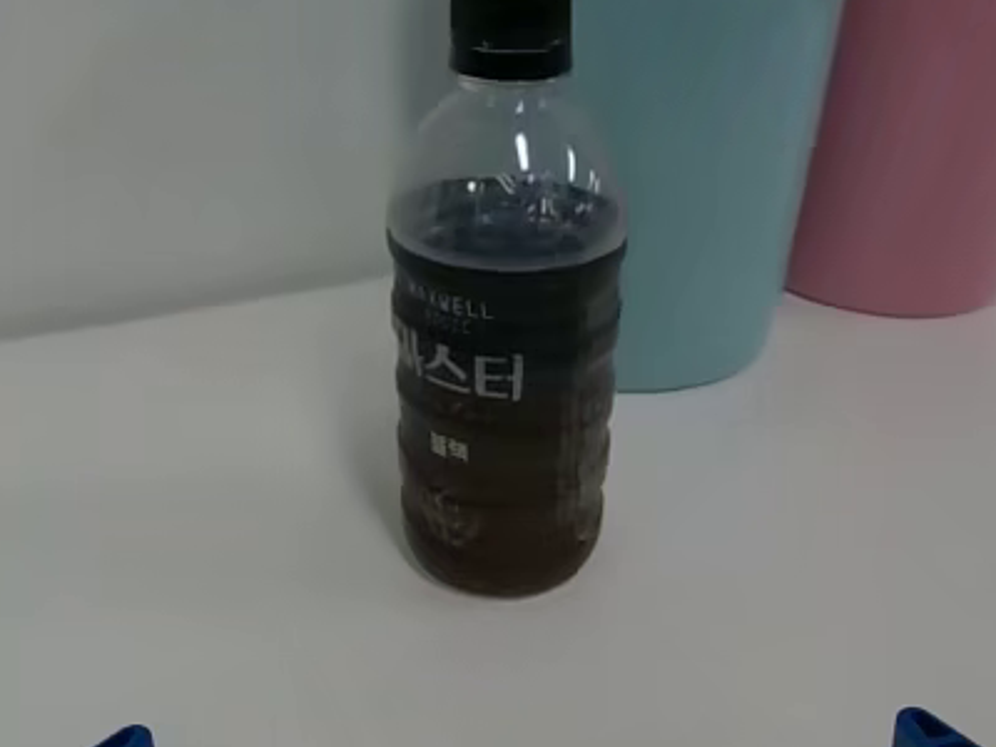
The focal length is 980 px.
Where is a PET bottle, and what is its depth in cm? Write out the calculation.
Position in the image: (499, 322)
Opposite edges: (394, 282), (621, 282)
Apparent size = 621 - 394 = 227 px
True size: about 6.3 cm
Depth = focal length * true size / apparent size = 980 * 6.3 / 227 = 27.2 cm
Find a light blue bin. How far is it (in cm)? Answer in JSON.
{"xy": [658, 53], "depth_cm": 35.4}
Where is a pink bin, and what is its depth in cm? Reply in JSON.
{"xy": [972, 43], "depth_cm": 43.3}
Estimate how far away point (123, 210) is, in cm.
45.9
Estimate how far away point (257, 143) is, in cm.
46.6
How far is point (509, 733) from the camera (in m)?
0.279
